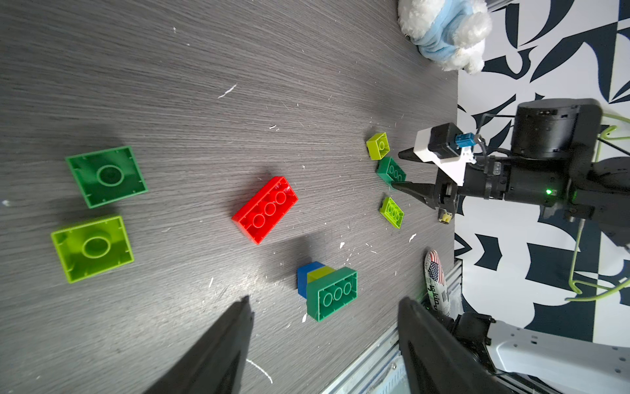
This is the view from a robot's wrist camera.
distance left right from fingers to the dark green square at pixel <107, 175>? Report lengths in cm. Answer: 14.2 cm left, roughly.
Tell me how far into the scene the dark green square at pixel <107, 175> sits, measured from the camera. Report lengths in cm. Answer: Looks like 14.7 cm.
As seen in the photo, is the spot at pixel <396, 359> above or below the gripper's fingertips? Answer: The spot at pixel <396, 359> appears below the gripper's fingertips in the photo.
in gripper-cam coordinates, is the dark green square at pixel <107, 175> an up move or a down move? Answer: The answer is up.
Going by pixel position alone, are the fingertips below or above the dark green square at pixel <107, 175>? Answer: In the shot, the fingertips are below the dark green square at pixel <107, 175>.
